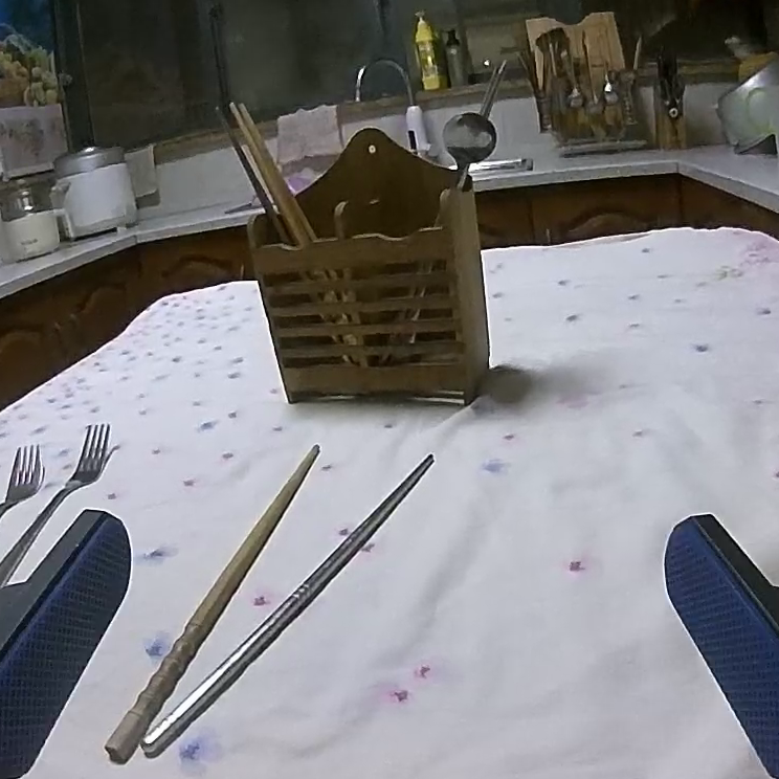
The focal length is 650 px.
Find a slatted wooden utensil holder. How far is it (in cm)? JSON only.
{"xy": [377, 307], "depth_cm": 42.1}
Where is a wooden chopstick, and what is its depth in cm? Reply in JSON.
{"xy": [220, 596], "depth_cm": 25.7}
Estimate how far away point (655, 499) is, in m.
0.274
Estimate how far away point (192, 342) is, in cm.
65.4
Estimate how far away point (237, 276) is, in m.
1.648
